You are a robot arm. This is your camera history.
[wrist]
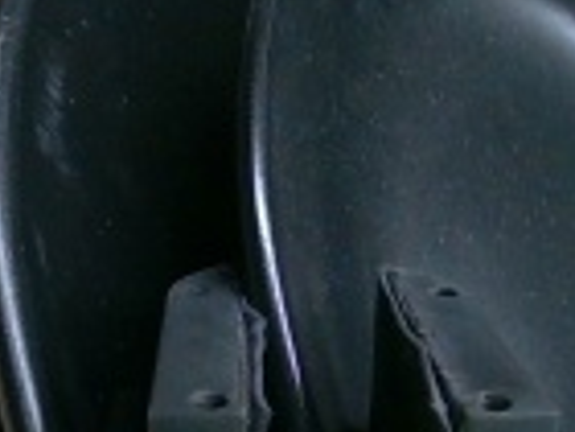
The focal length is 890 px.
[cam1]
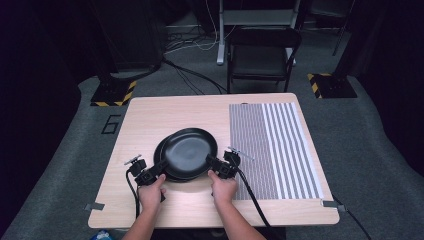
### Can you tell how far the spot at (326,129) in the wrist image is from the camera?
about 0.155m

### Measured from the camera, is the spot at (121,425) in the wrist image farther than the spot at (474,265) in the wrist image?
no

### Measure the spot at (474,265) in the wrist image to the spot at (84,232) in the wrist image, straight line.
about 0.094m

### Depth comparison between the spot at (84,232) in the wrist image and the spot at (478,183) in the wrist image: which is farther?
the spot at (478,183) in the wrist image

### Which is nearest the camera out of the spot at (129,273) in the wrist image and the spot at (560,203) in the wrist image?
the spot at (129,273) in the wrist image

